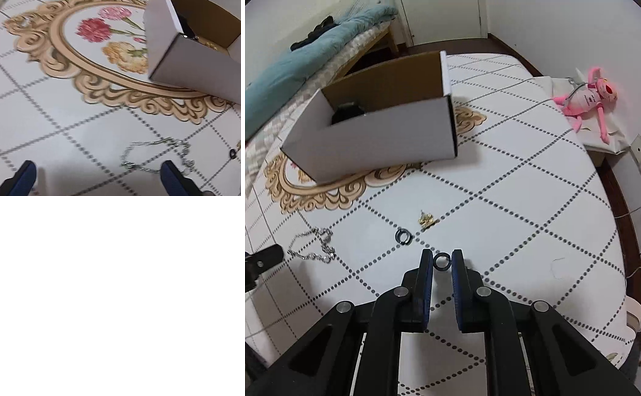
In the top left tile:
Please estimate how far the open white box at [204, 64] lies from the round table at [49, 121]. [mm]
about 155 millimeters
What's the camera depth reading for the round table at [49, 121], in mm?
about 132 millimeters
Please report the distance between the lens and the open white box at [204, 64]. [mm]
about 138 millimeters
